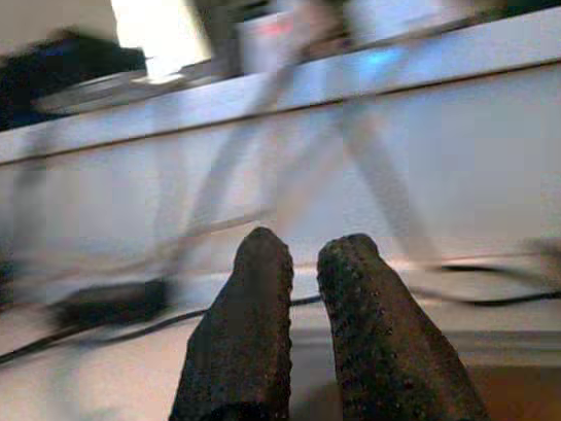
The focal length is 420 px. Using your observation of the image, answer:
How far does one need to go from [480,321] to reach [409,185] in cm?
12.9

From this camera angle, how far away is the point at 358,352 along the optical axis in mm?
71

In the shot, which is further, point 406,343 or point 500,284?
point 500,284

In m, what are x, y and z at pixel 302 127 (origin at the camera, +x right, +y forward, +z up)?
(0.020, 0.379, 0.076)

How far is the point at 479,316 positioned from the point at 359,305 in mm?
323

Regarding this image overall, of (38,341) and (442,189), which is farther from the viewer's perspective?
(38,341)

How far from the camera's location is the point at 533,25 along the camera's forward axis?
30.0 cm

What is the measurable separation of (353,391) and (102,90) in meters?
0.395

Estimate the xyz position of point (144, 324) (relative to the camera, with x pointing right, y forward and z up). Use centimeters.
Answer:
(-14.8, 44.3, -12.4)

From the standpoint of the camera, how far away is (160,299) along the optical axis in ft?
1.488

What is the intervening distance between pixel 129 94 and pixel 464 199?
33.0 cm

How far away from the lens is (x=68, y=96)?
40.5cm

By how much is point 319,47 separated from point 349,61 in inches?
1.39

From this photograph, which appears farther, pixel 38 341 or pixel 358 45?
pixel 38 341

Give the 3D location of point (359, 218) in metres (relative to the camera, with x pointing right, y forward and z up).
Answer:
(0.075, 0.394, -0.008)

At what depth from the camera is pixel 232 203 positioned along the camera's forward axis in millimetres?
427

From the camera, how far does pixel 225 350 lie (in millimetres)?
62

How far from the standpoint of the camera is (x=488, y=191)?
1.163ft

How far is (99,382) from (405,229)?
305 mm

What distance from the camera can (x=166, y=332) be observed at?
41.9 cm

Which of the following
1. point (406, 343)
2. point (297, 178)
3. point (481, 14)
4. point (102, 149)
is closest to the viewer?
point (406, 343)

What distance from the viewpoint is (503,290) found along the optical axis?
0.359 meters

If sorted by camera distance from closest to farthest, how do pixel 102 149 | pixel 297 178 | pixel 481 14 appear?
pixel 481 14, pixel 297 178, pixel 102 149
